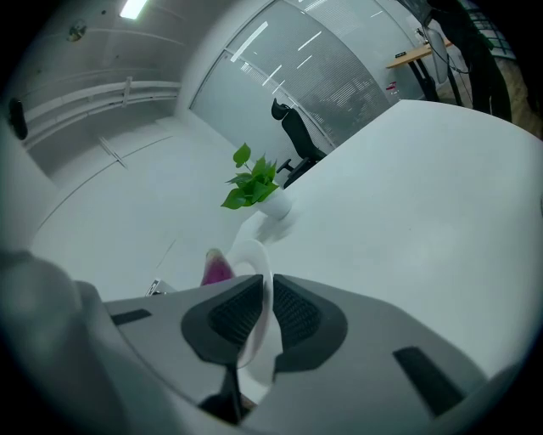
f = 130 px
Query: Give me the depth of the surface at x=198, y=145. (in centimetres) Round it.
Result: 173 centimetres or so.
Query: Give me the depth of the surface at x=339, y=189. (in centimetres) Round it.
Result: 26 centimetres or so.
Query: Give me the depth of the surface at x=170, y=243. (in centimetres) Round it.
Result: 95 centimetres or so.
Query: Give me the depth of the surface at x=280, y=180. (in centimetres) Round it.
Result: 216 centimetres or so.
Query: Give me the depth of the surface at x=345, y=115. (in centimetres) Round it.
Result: 138 centimetres or so.
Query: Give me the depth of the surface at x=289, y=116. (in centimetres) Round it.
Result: 109 centimetres or so.
